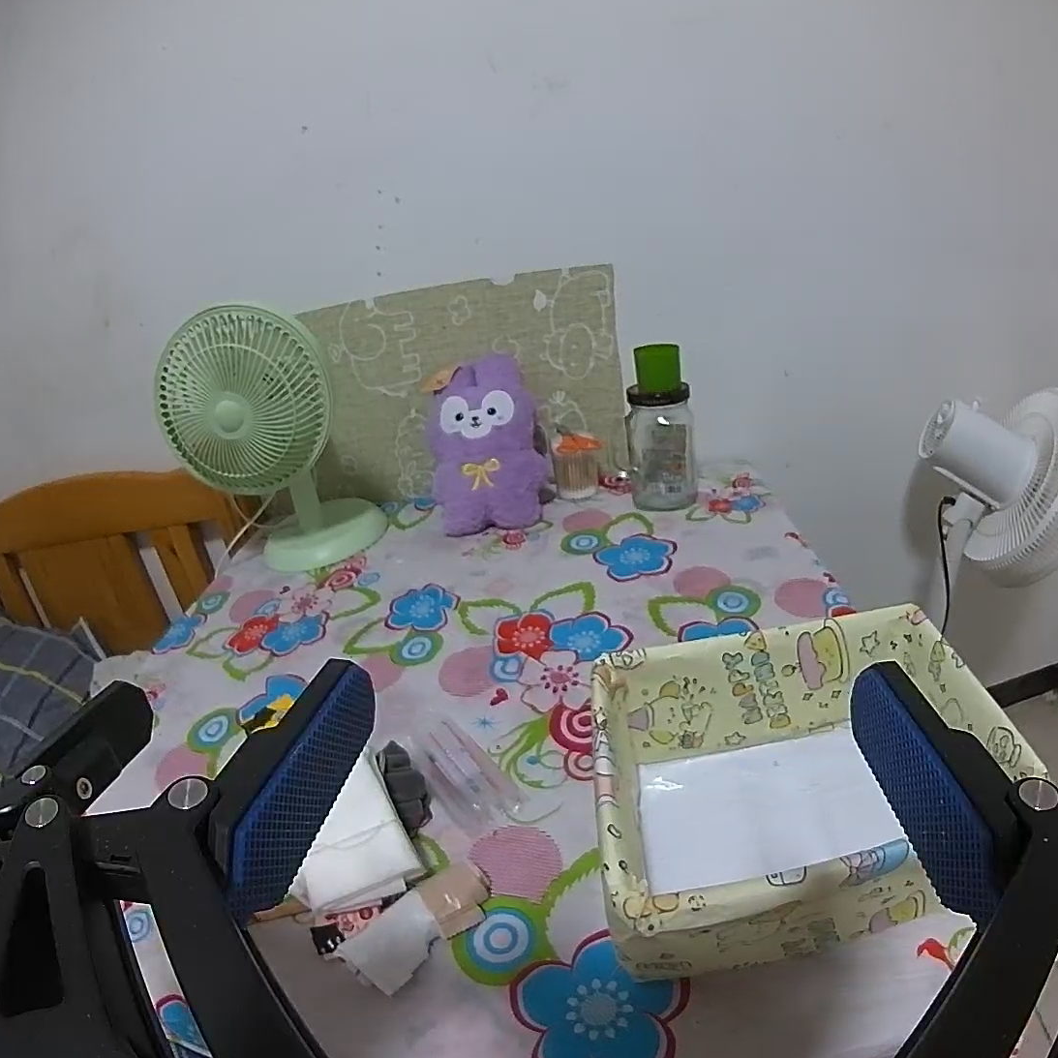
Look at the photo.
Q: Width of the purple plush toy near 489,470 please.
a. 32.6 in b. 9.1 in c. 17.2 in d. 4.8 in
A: d.
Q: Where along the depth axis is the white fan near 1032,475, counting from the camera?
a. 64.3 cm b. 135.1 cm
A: a.
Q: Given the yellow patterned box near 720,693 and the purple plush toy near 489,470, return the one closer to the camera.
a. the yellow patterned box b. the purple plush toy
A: a.
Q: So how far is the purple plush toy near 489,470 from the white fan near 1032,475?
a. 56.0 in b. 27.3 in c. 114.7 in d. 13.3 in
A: b.
